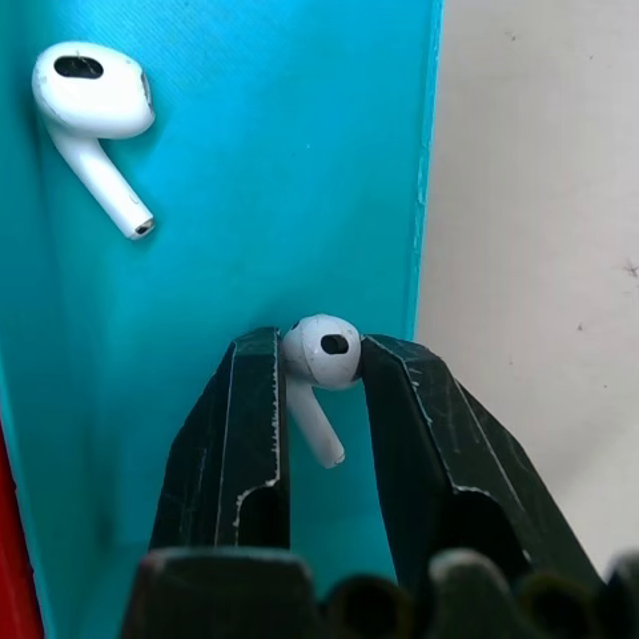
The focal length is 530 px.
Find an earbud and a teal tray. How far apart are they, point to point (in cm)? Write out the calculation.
Earbud: at (92, 89), depth ≈ 8.2 cm
Teal tray: at (278, 169), depth ≈ 10.0 cm
Difference in the image plane ≈ 3.0 cm
Depth difference = 10.0 - 8.2 = 1.8 cm
Total distance = √(difference in the image plane² + depth difference²) = √(3.0² + 1.8²) = 3.5 cm
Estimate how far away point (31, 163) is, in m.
0.085
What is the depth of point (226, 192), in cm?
9.9
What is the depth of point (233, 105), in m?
0.095
